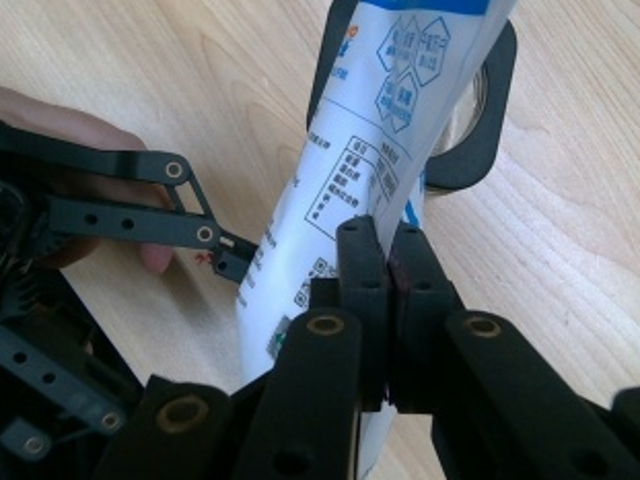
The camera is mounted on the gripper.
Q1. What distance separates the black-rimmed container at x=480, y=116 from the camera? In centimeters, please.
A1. ~16.5 centimeters

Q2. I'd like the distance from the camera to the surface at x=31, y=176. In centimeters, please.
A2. ~13.7 centimeters

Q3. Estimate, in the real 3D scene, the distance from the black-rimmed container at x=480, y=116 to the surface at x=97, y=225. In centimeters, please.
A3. ~13.6 centimeters

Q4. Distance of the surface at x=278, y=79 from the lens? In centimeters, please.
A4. ~24.8 centimeters

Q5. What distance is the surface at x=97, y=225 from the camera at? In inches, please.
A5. ~5.3 inches

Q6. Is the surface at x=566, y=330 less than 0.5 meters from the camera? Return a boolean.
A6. true

